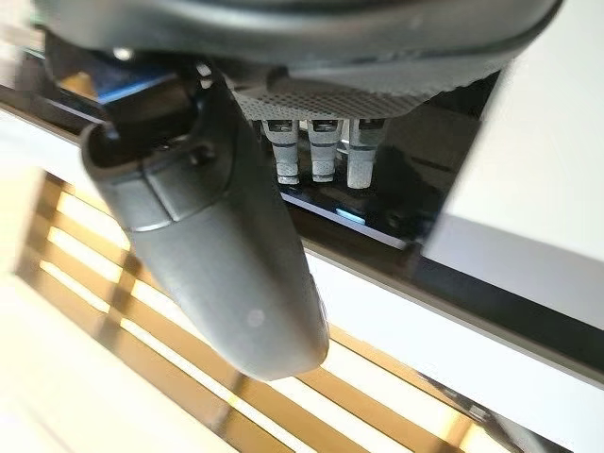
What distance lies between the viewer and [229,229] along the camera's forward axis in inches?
2.45

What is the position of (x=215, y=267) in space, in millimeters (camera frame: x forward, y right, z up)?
(64, -20, -7)

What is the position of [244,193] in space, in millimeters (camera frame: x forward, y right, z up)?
(63, -13, 9)

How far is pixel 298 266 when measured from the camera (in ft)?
0.262

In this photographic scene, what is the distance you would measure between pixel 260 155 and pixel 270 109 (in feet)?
0.061

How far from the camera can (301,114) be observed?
0.082 metres

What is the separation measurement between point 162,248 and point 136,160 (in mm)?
19

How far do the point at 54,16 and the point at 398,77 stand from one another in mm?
60

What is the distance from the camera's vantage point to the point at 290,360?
0.286 ft

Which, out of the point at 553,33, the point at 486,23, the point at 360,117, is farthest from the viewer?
the point at 553,33

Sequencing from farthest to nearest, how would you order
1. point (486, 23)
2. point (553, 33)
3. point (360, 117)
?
1. point (553, 33)
2. point (360, 117)
3. point (486, 23)

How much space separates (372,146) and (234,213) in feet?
0.361

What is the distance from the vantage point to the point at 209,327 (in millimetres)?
75

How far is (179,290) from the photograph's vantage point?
68 mm

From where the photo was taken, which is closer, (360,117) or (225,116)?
(225,116)

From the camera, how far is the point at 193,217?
0.190ft

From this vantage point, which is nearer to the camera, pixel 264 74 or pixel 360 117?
pixel 264 74

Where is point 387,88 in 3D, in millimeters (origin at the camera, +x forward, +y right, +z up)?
(62, 19, 32)

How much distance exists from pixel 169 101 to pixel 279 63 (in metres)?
0.021

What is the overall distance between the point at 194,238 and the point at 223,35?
37 mm

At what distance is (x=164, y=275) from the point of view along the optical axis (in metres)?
0.066

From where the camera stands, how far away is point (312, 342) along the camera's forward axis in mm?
89

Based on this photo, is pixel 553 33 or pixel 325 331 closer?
pixel 325 331
